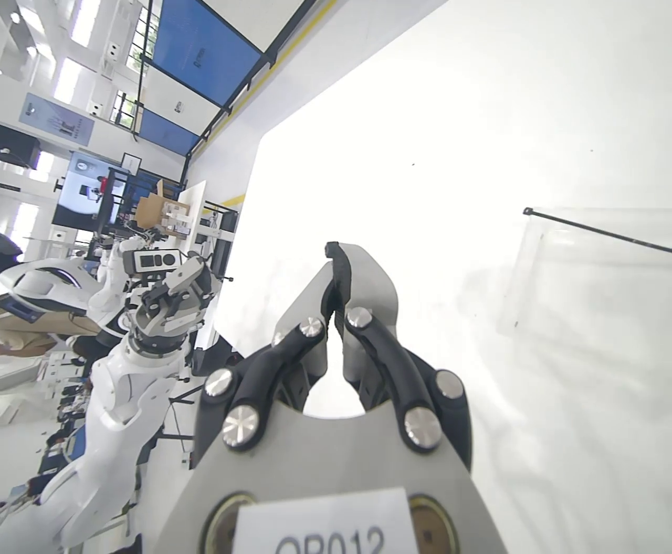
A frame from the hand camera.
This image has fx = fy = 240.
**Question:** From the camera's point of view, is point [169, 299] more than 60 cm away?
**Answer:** no

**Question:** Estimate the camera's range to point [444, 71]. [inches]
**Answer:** 11.5 in

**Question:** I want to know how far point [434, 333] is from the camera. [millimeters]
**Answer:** 235 mm

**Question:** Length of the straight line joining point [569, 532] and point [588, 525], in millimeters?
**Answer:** 13 mm

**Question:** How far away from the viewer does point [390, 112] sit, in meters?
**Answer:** 0.349 m

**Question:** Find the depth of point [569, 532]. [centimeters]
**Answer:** 14.6 cm

